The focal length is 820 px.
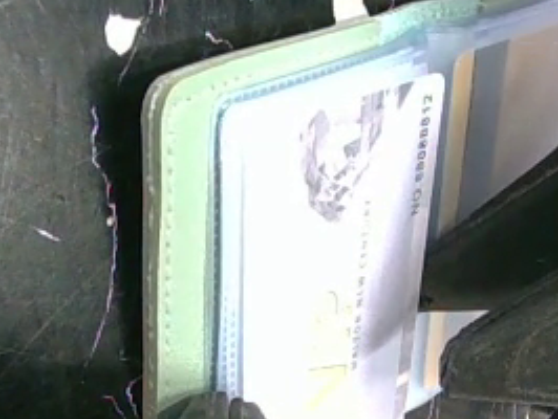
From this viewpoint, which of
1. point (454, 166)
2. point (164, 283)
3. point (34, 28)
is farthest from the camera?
point (454, 166)

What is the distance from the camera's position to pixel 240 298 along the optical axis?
0.447 feet

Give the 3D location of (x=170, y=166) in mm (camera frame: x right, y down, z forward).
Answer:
(-16, -6, 120)

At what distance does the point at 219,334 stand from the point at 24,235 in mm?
40

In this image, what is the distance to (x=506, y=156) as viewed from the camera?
20.2 cm

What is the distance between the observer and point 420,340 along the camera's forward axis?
192 mm

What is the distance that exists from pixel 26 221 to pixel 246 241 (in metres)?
0.038

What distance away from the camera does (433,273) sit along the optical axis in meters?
0.185

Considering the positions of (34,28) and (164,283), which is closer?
(34,28)

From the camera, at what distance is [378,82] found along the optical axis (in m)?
0.150

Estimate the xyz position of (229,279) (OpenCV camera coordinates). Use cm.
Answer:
(-0.8, 1.2, 13.3)

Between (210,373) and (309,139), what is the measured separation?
0.043m

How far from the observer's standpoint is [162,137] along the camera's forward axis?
0.118 m

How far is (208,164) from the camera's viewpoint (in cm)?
12.5

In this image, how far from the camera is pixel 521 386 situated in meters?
0.166

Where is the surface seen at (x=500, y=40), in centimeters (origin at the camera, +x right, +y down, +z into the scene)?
(4.7, -3.6, 18.5)

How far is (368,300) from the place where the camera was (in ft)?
0.548

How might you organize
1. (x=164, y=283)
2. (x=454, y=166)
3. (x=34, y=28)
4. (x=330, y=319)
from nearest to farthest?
(x=34, y=28)
(x=164, y=283)
(x=330, y=319)
(x=454, y=166)

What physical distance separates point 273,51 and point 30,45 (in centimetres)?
4.3

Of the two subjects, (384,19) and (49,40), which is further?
(384,19)

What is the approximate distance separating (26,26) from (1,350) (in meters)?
0.043

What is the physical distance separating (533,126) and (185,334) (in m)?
0.118

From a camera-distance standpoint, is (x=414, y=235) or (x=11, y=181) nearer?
(x=11, y=181)
